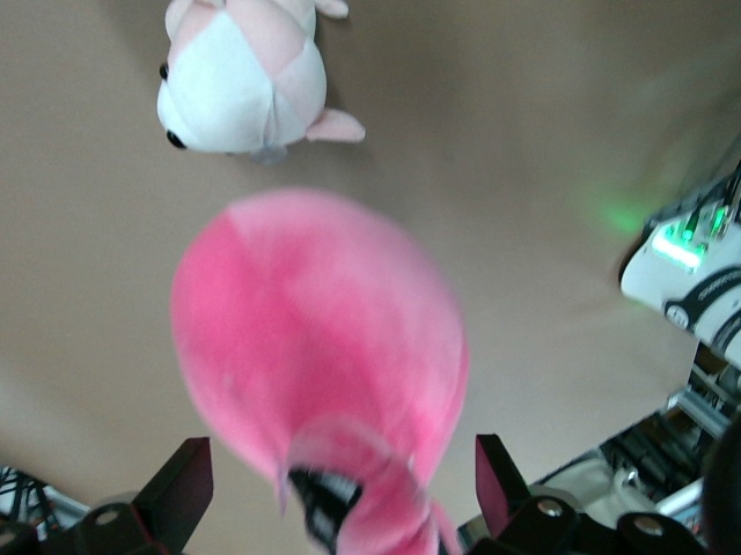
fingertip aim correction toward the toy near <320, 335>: 18 mm to the left, 18 mm up
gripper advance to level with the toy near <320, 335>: 89 mm
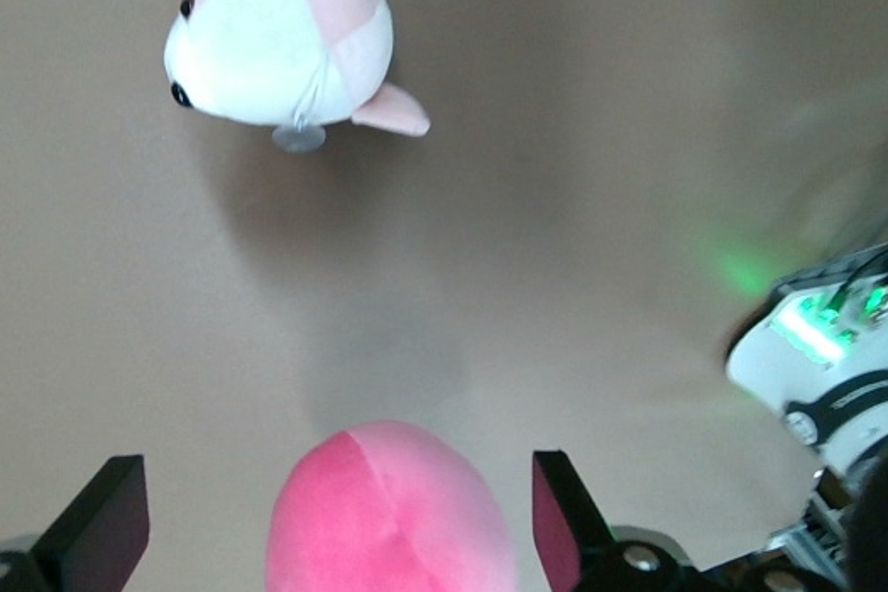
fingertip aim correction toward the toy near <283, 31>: 32 mm to the left, 130 mm up
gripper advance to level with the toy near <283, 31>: 143 mm
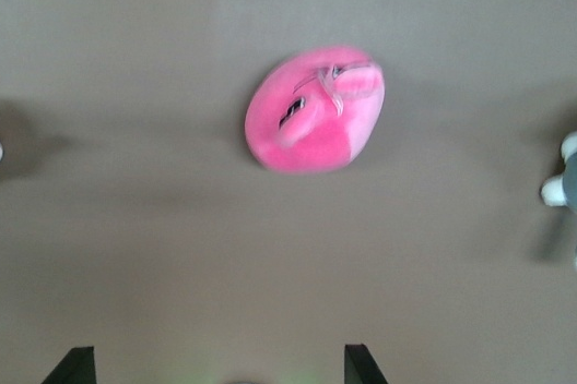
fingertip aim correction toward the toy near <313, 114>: 80 mm to the right, 114 mm up
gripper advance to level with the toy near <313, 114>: 290 mm
